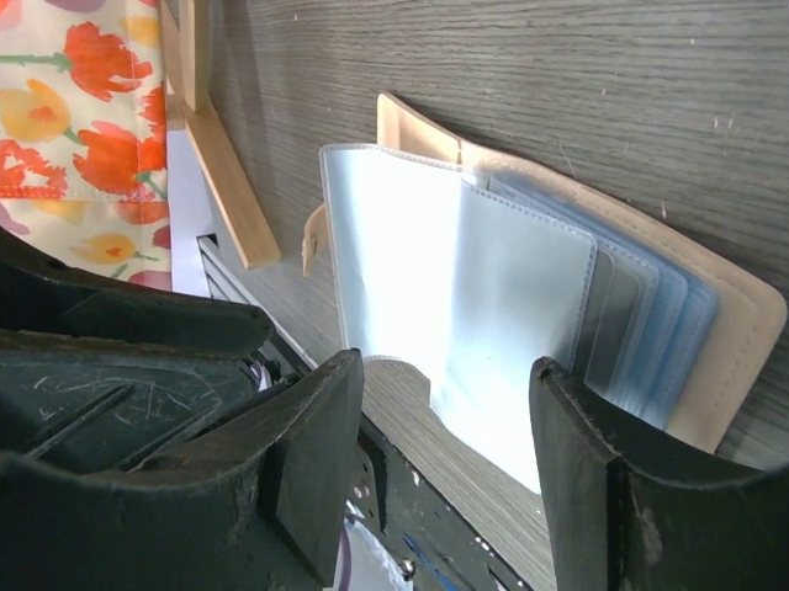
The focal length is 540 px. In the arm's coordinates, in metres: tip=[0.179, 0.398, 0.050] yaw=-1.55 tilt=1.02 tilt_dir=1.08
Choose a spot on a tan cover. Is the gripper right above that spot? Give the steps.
Tan cover: at (753, 308)
Going straight down, the gripper lands at: (493, 348)
Gap right in the image: about 0.062 m
Gap up in the image: about 0.034 m
Image right, in the arm's axes = (cos(yaw), sin(yaw)) = (cos(-1.55), sin(-1.55)) = (0.021, -1.000)
Image up, in the arm's axes = (-sin(yaw), cos(yaw)) = (1.000, 0.021)
Move = gap right * image right + gap up * image up = 0.062 * (0.021, -1.000) + 0.034 * (1.000, 0.021) = (0.035, -0.061) m
Target = tip + move = (0.179, 0.398) + (0.035, -0.061) = (0.214, 0.337) m
Length of the move = sqrt(0.035^2 + (-0.061)^2) = 0.070 m
Lined up (within 0.02 m)? 0.070 >= 0.02, so no
